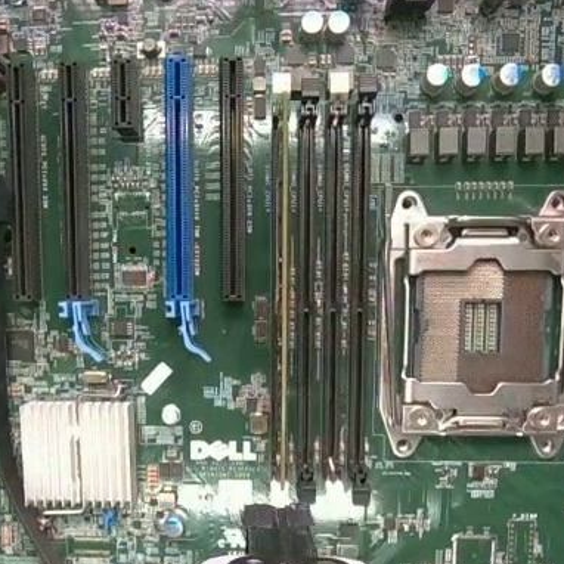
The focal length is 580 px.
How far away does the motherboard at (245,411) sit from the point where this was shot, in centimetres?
23.6 cm

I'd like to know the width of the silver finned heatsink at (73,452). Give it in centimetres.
4.6 cm

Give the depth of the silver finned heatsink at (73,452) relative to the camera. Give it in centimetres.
23.4 cm

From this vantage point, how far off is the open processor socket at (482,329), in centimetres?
22.5 cm

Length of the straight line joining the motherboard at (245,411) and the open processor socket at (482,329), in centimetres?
9.8 cm

